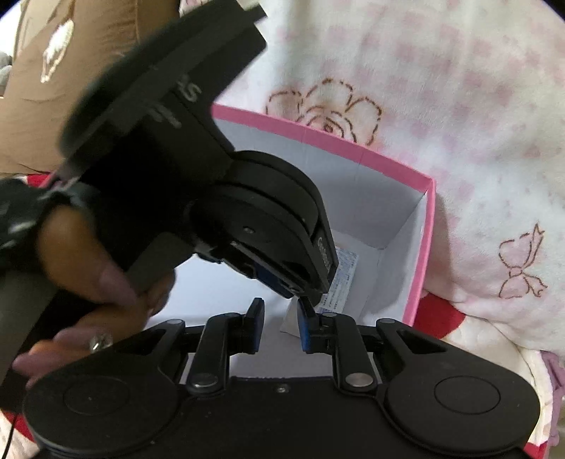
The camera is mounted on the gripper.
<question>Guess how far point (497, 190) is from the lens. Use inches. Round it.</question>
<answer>7 in</answer>
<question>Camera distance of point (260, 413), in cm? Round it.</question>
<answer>5 cm</answer>
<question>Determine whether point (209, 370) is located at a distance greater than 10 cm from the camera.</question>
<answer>no</answer>
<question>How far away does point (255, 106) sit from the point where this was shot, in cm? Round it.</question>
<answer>22 cm</answer>
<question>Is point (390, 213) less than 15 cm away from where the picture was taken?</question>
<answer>no</answer>
